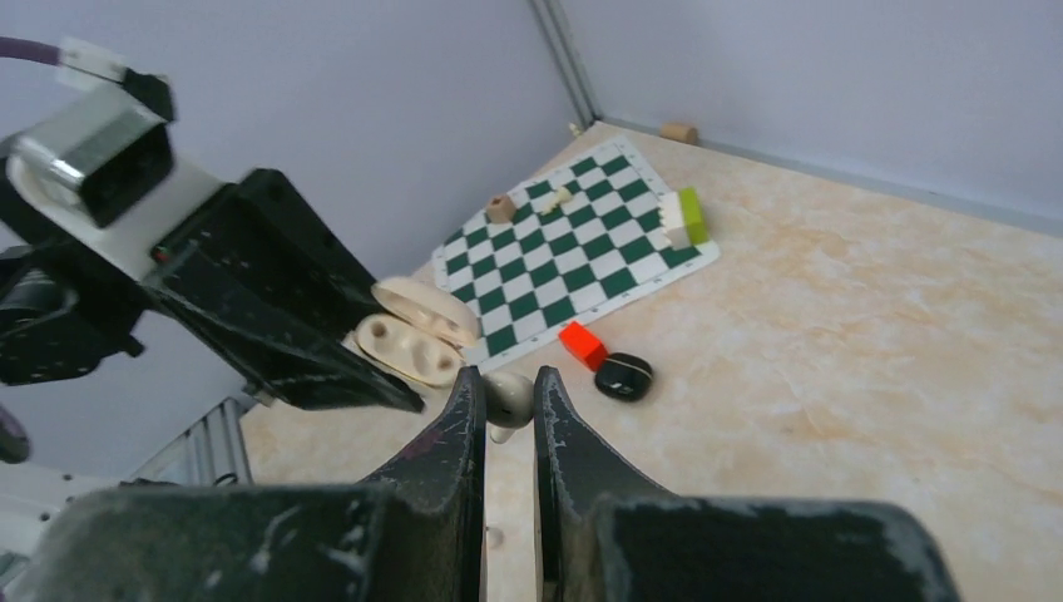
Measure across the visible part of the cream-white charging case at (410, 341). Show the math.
Real size ≈ 4.0 cm
Endpoints: (396, 370), (436, 289)
Size in pixels = √((436 − 396)² + (370 − 289)²) = 90 px
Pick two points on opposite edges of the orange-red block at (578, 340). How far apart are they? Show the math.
Real size ≈ 5.2 cm
Endpoints: (564, 328), (602, 361)
Size in pixels = √((602 − 564)² + (361 − 328)²) = 50 px
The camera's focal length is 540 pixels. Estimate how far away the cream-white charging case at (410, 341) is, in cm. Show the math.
Distance from the camera = focal length × real size / size in pixels = 540 × 4.0 / 90 = 24.0 cm
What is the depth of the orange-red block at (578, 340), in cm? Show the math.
Distance from the camera = focal length × real size / size in pixels = 540 × 5.2 / 50 = 56.2 cm
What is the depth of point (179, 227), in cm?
23.6
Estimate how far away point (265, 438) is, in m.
0.705
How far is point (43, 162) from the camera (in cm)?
18.5
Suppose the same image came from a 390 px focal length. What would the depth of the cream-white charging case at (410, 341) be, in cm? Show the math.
Distance from the camera = focal length × real size / size in pixels = 390 × 4.0 / 90 = 17.3 cm
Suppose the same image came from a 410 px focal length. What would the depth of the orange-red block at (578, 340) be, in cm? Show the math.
Distance from the camera = focal length × real size / size in pixels = 410 × 5.2 / 50 = 42.6 cm
